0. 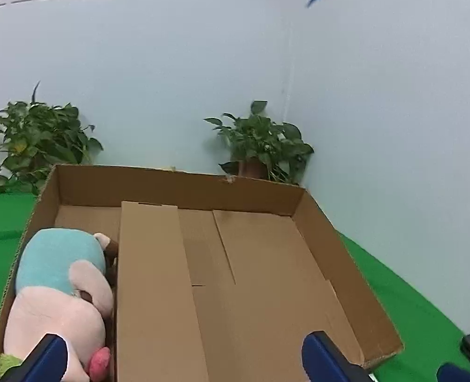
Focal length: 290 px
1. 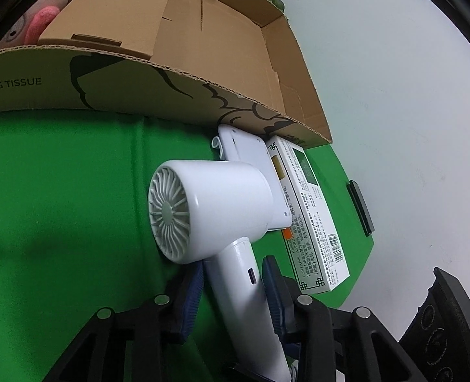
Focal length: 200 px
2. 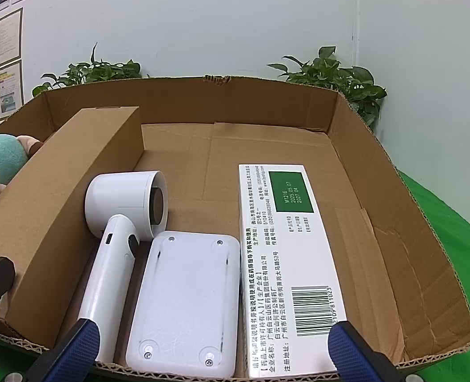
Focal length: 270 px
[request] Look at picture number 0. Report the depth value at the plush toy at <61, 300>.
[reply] around 19.8 centimeters
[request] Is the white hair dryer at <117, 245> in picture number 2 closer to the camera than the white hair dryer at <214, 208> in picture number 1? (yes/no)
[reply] no
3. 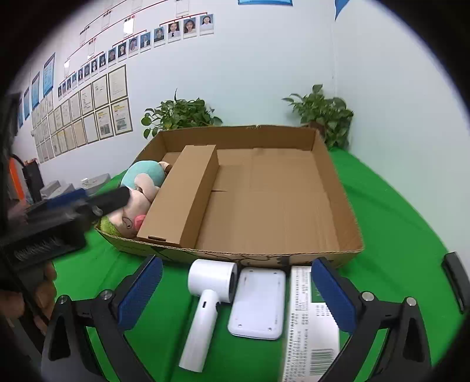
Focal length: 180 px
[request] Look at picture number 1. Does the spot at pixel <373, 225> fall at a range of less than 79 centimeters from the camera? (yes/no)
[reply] yes
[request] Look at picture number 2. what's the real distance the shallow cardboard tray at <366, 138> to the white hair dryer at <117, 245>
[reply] around 27.5 centimeters
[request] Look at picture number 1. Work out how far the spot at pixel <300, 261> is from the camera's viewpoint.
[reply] around 18.8 centimeters
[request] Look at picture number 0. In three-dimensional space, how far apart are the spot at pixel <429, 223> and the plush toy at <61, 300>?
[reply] around 82.5 centimeters
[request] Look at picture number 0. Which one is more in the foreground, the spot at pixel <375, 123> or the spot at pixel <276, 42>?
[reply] the spot at pixel <375, 123>
